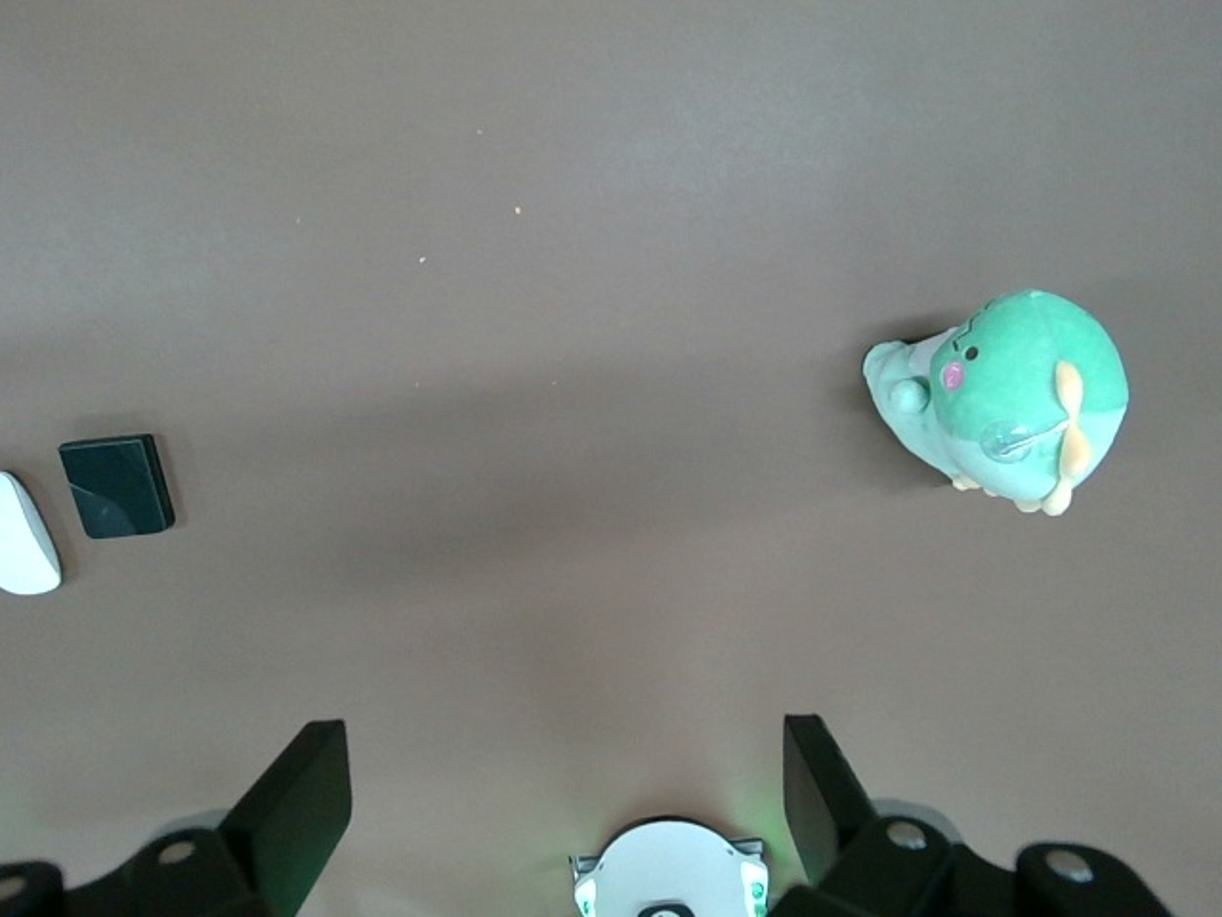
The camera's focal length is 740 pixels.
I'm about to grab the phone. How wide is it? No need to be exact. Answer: 78 mm
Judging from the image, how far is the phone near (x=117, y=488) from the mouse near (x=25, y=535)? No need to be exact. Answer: 101 mm
